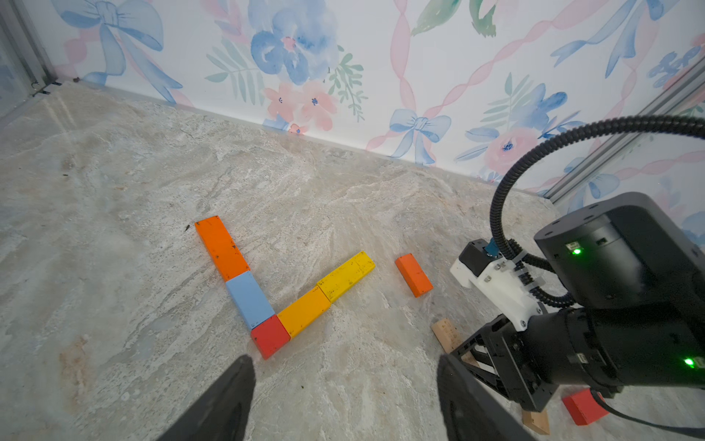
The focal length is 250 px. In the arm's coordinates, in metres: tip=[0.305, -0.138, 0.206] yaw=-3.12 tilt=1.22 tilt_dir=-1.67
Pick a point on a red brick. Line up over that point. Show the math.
Red brick: pixel (270, 336)
Spot straight below the gripper: (282, 422)
Gap right in the picture ≈ -0.027 m
Gap up in the picture ≈ 0.068 m
Picture right, in the arm's axes = (cos(yaw), sin(yaw)) = (cos(-3.12), sin(-3.12)) = (-1.000, -0.022)
Picture up, in the arm's axes = (-sin(yaw), cos(yaw)) = (0.022, -1.000)
Move = gap right · picture right + gap up · picture up = -0.027 · (-1.000, -0.022) + 0.068 · (0.022, -1.000) = (0.028, -0.067) m
New position = tip + move = (0.305, -0.138) + (0.028, -0.067) = (0.333, -0.205) m
Length of the move = √(0.028² + (-0.067)²) = 0.073 m
Lined up already (within 0.02 m)? 0.073 ≥ 0.02, so no
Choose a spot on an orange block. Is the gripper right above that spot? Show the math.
Orange block: pixel (228, 259)
Spot straight below the gripper: (282, 422)
Gap right in the picture ≈ -0.091 m
Gap up in the picture ≈ 0.143 m
Picture right, in the arm's axes = (cos(yaw), sin(yaw)) = (cos(-3.12), sin(-3.12)) = (-1.000, -0.022)
Picture up, in the arm's axes = (-sin(yaw), cos(yaw)) = (0.022, -1.000)
Move = gap right · picture right + gap up · picture up = -0.091 · (-1.000, -0.022) + 0.143 · (0.022, -1.000) = (0.094, -0.141) m
New position = tip + move = (0.305, -0.138) + (0.094, -0.141) = (0.399, -0.279) m
Length of the move = √(0.094² + (-0.141)²) = 0.169 m
Lined up (within 0.02 m)? 0.169 ≥ 0.02, so no
